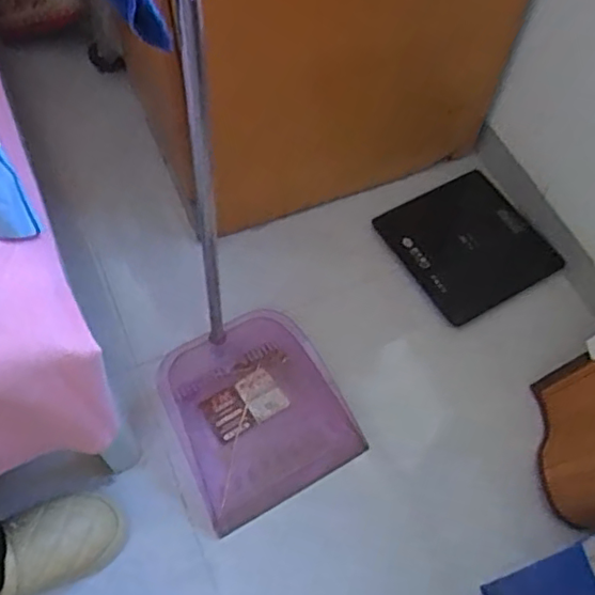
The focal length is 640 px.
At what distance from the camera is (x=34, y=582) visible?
820mm

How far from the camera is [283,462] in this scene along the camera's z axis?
38.37 inches

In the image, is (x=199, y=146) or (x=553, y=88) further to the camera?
(x=553, y=88)

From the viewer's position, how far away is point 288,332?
99.8cm

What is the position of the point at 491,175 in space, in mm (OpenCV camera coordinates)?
(370, -232, 1216)

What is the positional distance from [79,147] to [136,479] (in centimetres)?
89.5

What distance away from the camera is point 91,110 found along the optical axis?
4.770 ft

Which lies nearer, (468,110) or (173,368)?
(173,368)

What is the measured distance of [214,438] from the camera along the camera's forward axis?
984 mm

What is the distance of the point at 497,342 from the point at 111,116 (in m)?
0.96

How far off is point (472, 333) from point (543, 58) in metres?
0.47

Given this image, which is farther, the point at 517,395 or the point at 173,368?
the point at 517,395

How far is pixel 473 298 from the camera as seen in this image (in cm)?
114.7

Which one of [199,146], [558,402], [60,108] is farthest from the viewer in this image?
[60,108]

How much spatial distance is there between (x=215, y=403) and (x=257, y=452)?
11.1cm

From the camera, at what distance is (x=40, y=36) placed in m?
1.40

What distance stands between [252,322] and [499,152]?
1.916ft

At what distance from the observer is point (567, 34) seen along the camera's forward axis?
970 mm

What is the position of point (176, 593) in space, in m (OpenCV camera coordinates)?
(-0.170, 0.416, 0.896)

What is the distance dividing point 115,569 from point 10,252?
1.633 ft

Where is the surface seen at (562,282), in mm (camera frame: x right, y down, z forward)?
(475, -27, 1140)

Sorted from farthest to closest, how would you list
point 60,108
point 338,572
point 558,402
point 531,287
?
point 60,108, point 531,287, point 558,402, point 338,572

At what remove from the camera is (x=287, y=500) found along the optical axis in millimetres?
945
